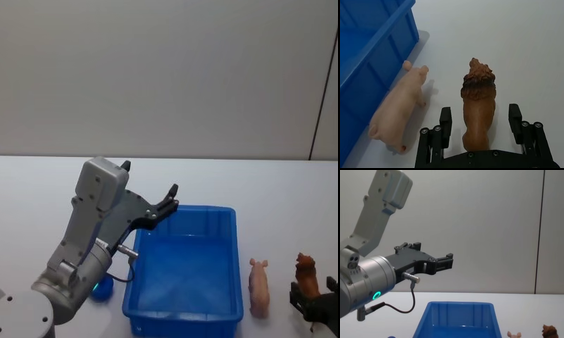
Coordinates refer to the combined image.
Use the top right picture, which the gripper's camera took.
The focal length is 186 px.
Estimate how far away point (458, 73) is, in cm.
25.9
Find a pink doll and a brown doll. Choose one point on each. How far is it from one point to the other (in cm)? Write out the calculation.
Pink doll: pixel (400, 109), depth ≈ 17.1 cm
Brown doll: pixel (478, 93), depth ≈ 16.2 cm
Gap in the image plane ≈ 7.5 cm
Depth gap = 17.1 - 16.2 = 0.9 cm
Total distance = √(gap in the image plane² + depth gap²) = √(7.5² + 0.9²) = 7.6 cm
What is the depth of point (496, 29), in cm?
32.1
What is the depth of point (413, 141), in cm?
19.7
